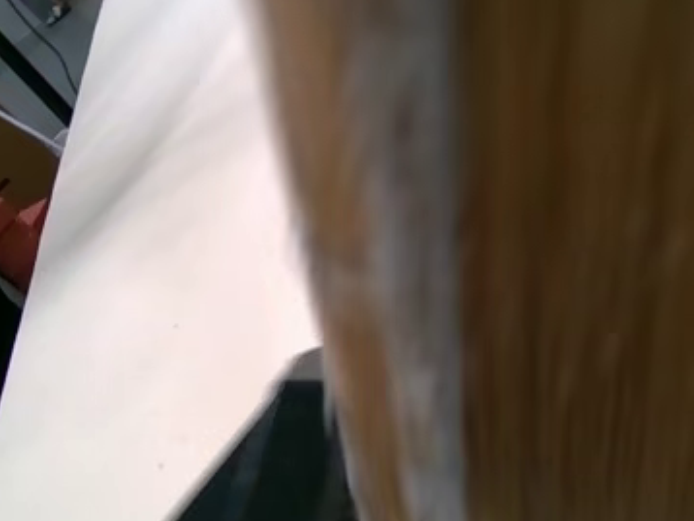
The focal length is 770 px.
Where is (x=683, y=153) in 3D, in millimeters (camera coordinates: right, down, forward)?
(19, -6, 42)

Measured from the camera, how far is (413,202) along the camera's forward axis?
0.155 ft

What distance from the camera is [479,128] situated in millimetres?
43

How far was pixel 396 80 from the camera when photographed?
4.4cm

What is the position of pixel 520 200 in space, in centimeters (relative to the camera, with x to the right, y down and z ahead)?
(1.0, -0.4, 4.4)

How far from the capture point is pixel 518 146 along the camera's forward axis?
43 mm

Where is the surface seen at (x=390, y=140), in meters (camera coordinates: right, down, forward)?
(0.003, -0.007, 0.046)

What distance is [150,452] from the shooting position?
7.44 inches

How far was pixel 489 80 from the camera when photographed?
42 millimetres

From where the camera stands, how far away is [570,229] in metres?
0.04

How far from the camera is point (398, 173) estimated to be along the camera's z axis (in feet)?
0.15

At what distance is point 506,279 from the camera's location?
0.05m
